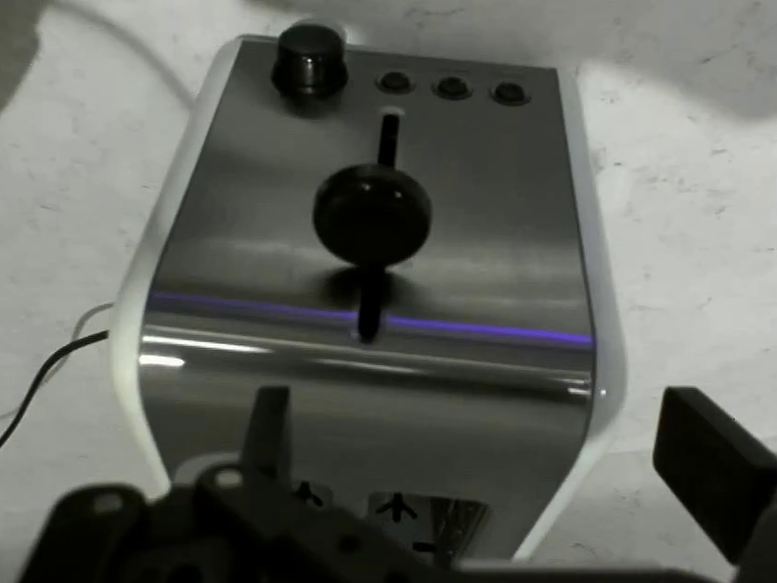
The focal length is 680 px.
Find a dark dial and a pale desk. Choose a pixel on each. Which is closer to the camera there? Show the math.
Dark dial: at (308, 62), depth ≈ 24.8 cm
Pale desk: at (757, 259), depth ≈ 37.9 cm
Compare the depths: 24.8 < 37.9
Answer: dark dial
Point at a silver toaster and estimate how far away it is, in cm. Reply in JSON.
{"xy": [470, 279], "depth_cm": 20.8}
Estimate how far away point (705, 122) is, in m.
0.317
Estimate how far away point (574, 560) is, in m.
0.752
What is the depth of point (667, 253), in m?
0.384
